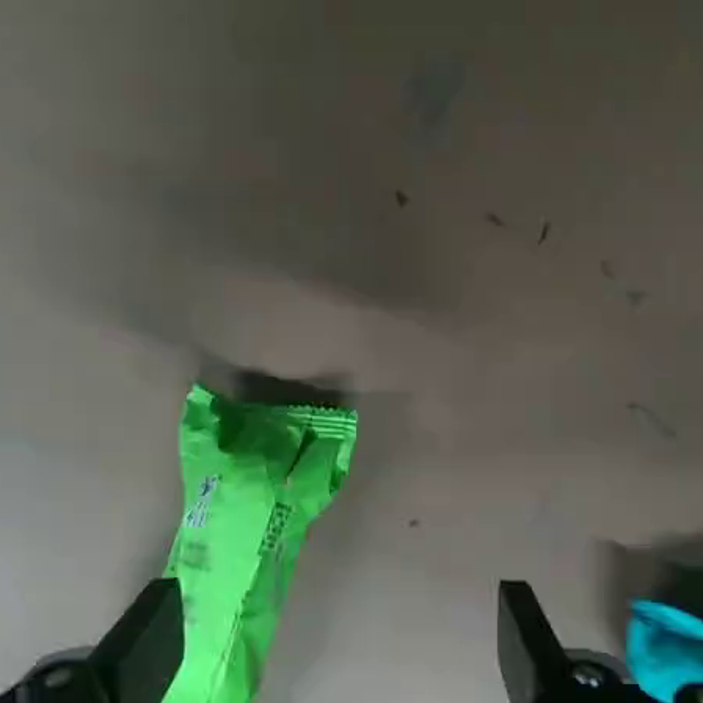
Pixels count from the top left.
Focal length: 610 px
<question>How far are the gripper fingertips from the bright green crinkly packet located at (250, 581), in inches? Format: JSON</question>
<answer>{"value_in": 1.5}</answer>
